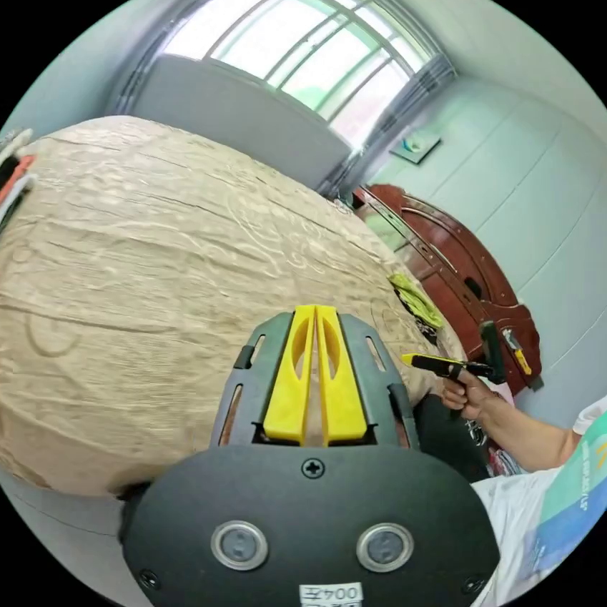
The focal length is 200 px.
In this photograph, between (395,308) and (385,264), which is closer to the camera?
(395,308)

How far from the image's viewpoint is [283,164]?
2.268 metres

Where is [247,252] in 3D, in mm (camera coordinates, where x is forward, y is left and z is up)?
(540, 156, 143)

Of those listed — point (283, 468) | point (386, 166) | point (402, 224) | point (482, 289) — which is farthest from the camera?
point (386, 166)

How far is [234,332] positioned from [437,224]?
2.130 m

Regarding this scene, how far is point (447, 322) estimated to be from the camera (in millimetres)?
1242

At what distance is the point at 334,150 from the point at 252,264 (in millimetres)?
2818

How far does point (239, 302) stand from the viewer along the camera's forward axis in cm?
39.9

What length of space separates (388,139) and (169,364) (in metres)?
3.520

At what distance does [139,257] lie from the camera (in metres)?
0.306

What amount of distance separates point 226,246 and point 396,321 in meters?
0.775

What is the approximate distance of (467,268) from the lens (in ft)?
4.477

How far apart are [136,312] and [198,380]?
0.144m

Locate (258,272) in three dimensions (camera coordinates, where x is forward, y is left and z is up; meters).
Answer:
(0.509, 0.116, 0.081)

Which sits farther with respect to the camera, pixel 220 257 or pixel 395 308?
pixel 395 308

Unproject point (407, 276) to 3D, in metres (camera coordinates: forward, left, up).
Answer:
(1.407, -0.795, 0.213)

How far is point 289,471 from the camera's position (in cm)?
4.4

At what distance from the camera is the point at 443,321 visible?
1226 millimetres

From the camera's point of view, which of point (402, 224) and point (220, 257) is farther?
point (402, 224)

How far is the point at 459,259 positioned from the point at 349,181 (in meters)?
2.054

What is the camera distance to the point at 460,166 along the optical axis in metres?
1.499

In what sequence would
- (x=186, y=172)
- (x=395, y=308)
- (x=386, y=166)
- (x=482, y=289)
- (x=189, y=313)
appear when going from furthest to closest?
(x=386, y=166) → (x=482, y=289) → (x=395, y=308) → (x=186, y=172) → (x=189, y=313)

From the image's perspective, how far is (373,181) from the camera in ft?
8.265
